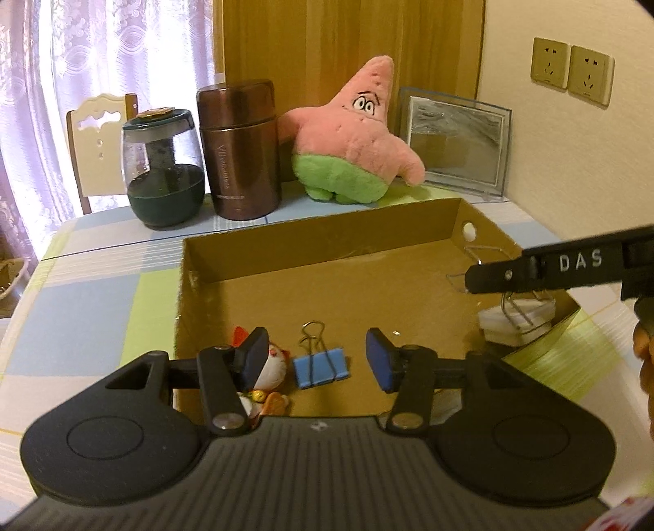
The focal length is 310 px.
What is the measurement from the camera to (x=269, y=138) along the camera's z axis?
0.39 m

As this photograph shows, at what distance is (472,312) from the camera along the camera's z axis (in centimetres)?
29.1

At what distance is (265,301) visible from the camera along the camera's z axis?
0.30 m

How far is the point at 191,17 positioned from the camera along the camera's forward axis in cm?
84.6

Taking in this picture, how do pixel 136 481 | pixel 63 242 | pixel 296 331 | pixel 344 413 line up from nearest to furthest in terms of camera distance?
1. pixel 136 481
2. pixel 344 413
3. pixel 296 331
4. pixel 63 242

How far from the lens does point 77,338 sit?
0.792 feet

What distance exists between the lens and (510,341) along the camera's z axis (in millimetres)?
224

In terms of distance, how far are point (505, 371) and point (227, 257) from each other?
0.28 m

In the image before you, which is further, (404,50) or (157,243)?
(404,50)

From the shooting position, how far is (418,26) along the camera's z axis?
407mm

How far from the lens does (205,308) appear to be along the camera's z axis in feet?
0.94

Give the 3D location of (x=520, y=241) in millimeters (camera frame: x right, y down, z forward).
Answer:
(311, -28, 398)

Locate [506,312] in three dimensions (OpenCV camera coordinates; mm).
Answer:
(167, 47, 231)

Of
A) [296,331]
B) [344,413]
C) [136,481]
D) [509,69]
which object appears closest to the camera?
[136,481]

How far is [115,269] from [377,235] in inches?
13.16

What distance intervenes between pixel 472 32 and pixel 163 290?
700 millimetres

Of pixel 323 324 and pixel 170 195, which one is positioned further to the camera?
pixel 170 195

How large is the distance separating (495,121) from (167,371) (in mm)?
597

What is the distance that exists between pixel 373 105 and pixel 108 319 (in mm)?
459

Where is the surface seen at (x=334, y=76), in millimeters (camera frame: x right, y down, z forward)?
(26, -301, 438)

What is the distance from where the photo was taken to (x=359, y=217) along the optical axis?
331 mm

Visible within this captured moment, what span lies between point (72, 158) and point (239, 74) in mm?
990

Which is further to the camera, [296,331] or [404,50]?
[404,50]
